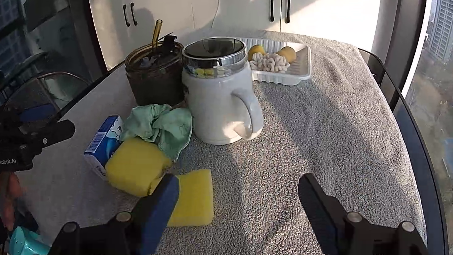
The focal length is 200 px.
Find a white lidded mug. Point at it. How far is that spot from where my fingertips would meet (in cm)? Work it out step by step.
Where the fingertips would meet: at (239, 179), depth ~ 12.9 cm
White lidded mug: at (219, 98), depth ~ 22.2 cm
Ahead = object depth - fingertip depth = 22.2 - 12.9 = 9.3 cm
Right of the fingertips ~ -2.2 cm
Down from the fingertips ~ -6.3 cm
Straight-line distance = sqrt(ahead**2 + right**2 + down**2) = sqrt(9.3**2 + (-2.2)**2 + (-6.3)**2) = 11.4 cm
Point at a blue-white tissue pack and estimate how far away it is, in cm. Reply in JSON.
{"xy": [102, 140], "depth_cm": 20.6}
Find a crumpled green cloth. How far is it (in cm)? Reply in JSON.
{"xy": [160, 123], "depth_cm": 22.2}
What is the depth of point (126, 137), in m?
0.228
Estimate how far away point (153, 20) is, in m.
0.858
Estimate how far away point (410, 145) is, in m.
0.250
